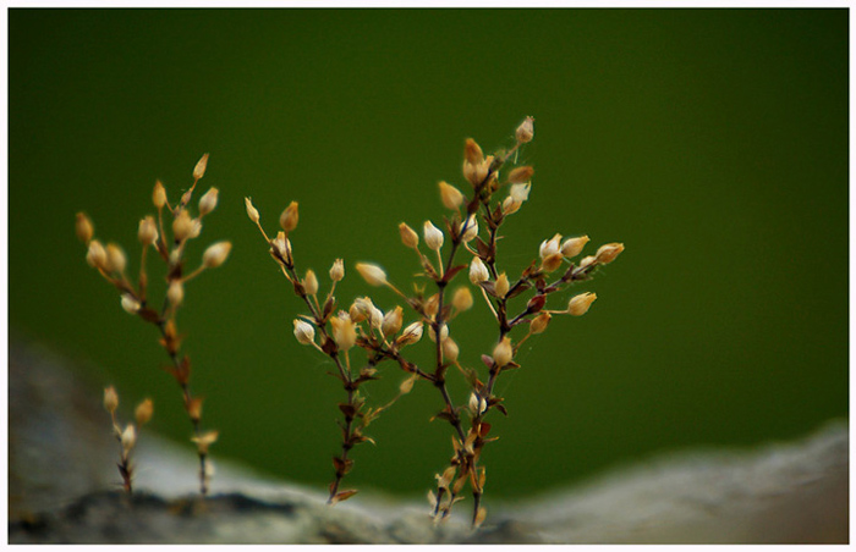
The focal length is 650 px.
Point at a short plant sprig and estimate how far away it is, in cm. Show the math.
Pixel: (174, 286)
Endpoints: (154, 186), (203, 493)
Size in the image = √((203 - 154)² + (493 - 186)²) = 311 px
True size ≈ 6.0 cm
Distance from the camera = focal length × true size / size in the image = 650 × 6.0 / 311 = 12.5 cm
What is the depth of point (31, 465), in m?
0.18
